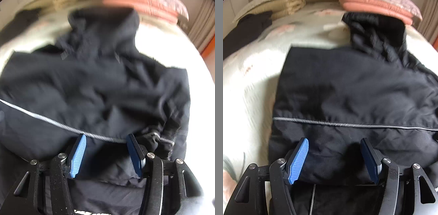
Question: For this image, is the spot at pixel (286, 85) less than 30 centimeters away from the camera? (Y/N)
Answer: Y

Question: Which is farther out, the spot at pixel (395, 178) or the spot at pixel (373, 116)?
Answer: the spot at pixel (373, 116)

Question: camera to the spot at pixel (268, 120) distance pls
Use cm.
Answer: about 19.4 centimeters

